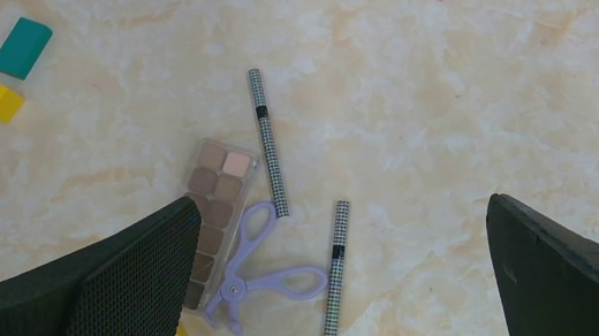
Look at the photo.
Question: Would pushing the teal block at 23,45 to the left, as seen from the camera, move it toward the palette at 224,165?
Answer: No.

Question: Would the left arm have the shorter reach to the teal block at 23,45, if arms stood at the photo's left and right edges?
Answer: Yes.

